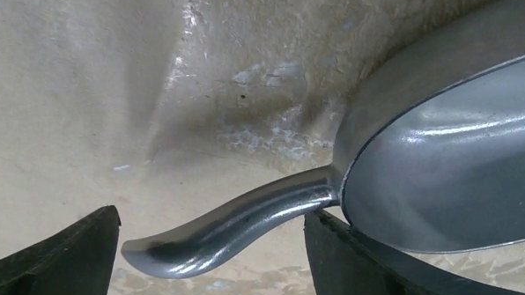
> How big is the gap between the gripper tips and the handle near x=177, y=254?
18 millimetres.
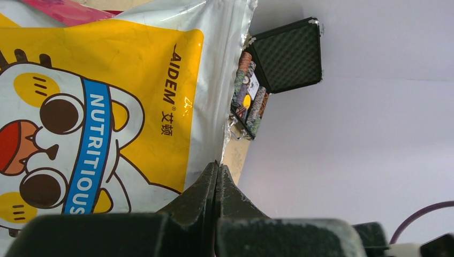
> How big is the gap between the gripper tips and the bag near x=117, y=84?
a) 90 millimetres
b) 49 millimetres
a) 90 millimetres
